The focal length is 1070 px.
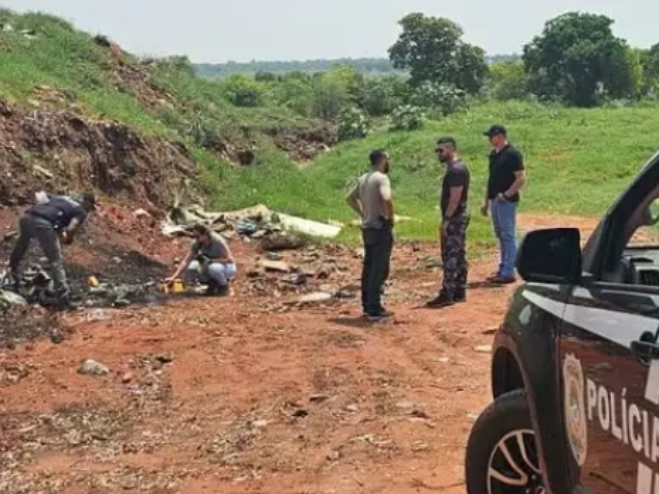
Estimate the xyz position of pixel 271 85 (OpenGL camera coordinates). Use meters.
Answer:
(-2.96, 8.37, -56.85)

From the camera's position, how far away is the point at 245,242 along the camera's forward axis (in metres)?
17.3

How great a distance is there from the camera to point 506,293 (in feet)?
40.4

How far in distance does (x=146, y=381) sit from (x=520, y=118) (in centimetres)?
3245

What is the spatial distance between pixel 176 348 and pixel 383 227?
2.49 meters

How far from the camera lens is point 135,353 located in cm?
1005

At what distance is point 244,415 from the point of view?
781cm

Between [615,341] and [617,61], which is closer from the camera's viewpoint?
[615,341]

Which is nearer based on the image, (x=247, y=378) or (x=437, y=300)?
(x=247, y=378)

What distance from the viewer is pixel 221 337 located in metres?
10.6

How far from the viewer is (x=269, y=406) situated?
7956mm

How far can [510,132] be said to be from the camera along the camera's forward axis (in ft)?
116

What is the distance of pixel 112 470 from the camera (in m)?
6.72

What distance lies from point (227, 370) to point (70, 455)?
7.42 feet

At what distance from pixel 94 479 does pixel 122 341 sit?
4.07 metres

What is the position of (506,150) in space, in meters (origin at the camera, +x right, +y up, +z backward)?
(2.02, 1.09, -12.16)

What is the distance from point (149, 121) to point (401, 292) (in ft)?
45.1

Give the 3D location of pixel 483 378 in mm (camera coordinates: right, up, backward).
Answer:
(1240, -1057, -8514)

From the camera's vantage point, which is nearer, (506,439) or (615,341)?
(615,341)

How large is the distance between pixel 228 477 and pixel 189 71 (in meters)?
37.0

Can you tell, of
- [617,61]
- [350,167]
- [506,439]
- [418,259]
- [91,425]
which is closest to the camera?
[506,439]

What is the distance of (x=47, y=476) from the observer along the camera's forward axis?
6674mm

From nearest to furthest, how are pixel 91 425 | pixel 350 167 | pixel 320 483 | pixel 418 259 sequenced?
pixel 320 483 < pixel 91 425 < pixel 418 259 < pixel 350 167
